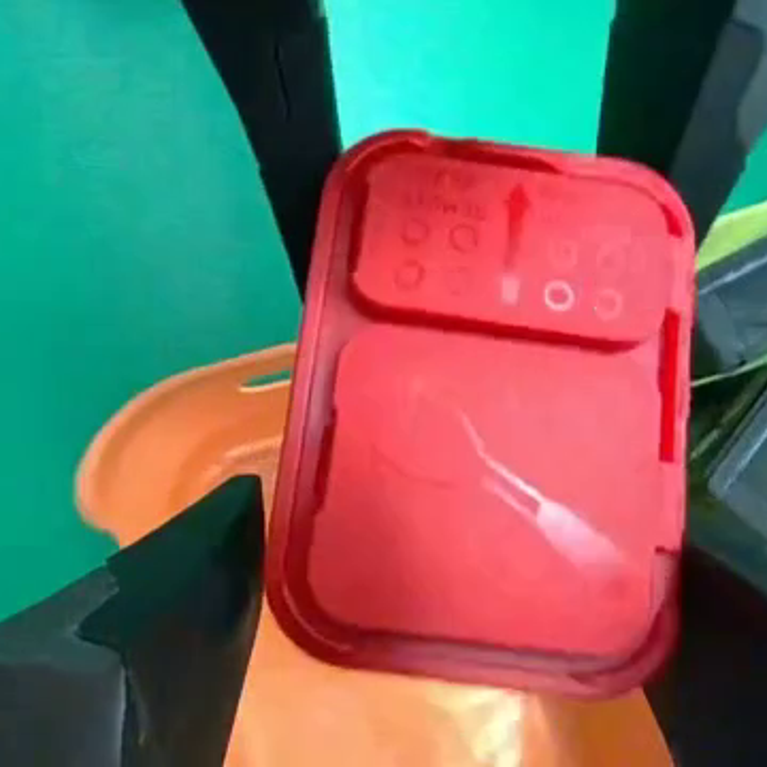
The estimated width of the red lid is 46 mm.
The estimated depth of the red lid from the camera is 79 mm.
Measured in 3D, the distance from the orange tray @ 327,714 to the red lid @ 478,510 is 199 mm.
